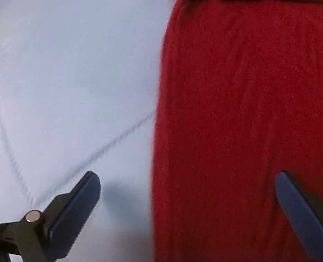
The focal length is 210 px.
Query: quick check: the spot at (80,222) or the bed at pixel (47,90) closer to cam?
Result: The spot at (80,222) is closest.
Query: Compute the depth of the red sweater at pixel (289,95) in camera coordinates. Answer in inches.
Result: About 5.2 inches from the camera.
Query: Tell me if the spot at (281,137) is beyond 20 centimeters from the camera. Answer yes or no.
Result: No.
